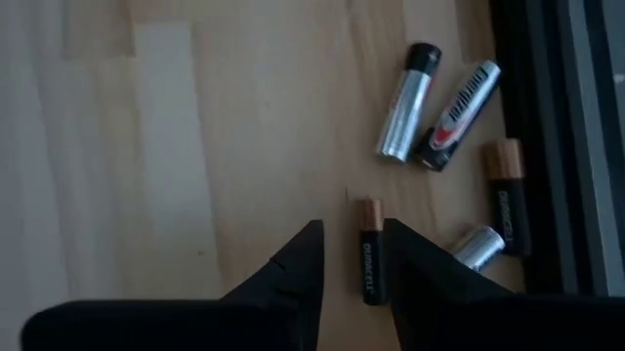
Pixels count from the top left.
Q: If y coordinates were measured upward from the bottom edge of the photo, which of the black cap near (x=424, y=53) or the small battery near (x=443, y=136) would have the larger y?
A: the black cap
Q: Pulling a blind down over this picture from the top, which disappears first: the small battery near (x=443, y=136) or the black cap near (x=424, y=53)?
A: the black cap
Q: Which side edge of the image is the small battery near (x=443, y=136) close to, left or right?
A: right
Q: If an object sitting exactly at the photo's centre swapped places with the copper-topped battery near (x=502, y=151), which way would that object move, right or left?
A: right
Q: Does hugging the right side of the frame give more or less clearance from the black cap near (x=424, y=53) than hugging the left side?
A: less
